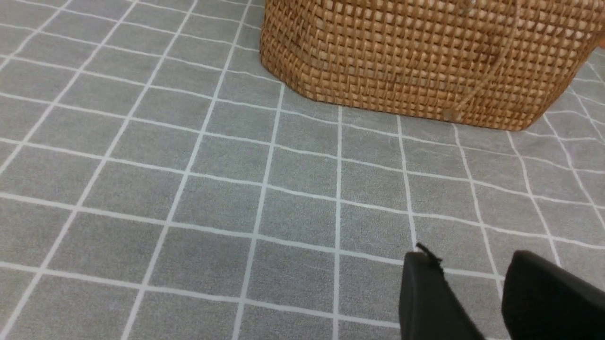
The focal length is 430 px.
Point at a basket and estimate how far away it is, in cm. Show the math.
Position in the image: (425, 62)
Opposite edges: (263, 65), (582, 65)
Size in the image = 582 − 263 = 319 px
Actual size ≈ 24.3 cm
Depth = focal length × actual size / size in the image = 430 × 24.3 / 319 = 32.8 cm
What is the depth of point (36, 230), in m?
0.21
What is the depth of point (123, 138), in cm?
26.8
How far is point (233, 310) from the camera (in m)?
0.20
